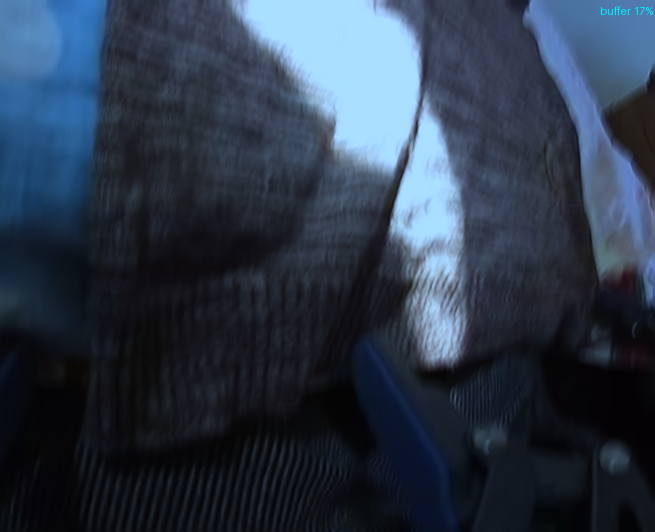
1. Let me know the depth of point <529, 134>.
29.0 centimetres
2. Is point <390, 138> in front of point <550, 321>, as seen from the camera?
yes
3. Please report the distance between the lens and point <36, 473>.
8.9 centimetres
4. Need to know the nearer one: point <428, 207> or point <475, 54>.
point <428, 207>
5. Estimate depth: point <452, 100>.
20.8 centimetres
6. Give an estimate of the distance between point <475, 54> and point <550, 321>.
16.3 centimetres
